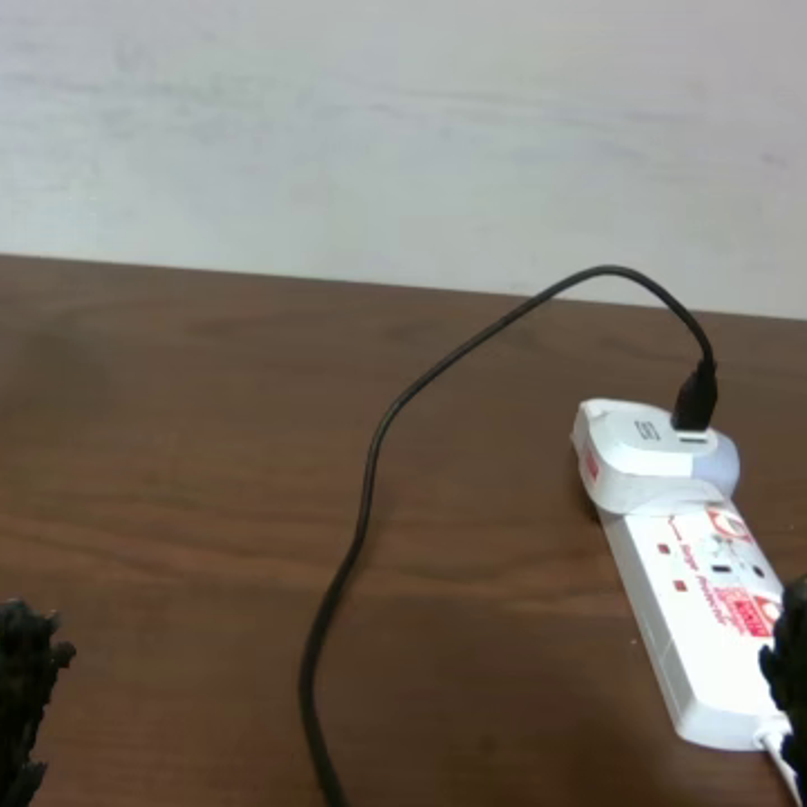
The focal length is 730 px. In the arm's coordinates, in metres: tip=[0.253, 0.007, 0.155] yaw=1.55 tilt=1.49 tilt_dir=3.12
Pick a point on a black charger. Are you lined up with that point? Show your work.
Black charger: at (696, 400)
Spot straight below the gripper: below the image
Offset right in the image ~ 0.152 m
Offset up in the image ~ 0.243 m
Image right, in the arm's axes = (cos(yaw), sin(yaw)) = (cos(1.55), sin(1.55)) = (0.021, 1.000)
Image up, in the arm's axes = (-sin(yaw), cos(yaw)) = (-1.000, 0.021)
Move = offset right * image right + offset up * image up = 0.152 * (0.021, 1.000) + 0.243 * (-1.000, 0.021) = (-0.240, 0.157) m
Target = tip + move = (0.253, 0.007) + (-0.240, 0.157) = (0.013, 0.164) m
Distance to move = sqrt((-0.240)**2 + 0.157**2) = 0.287 m
Lined up (within 0.02 m)? 0.287 >= 0.02, so no
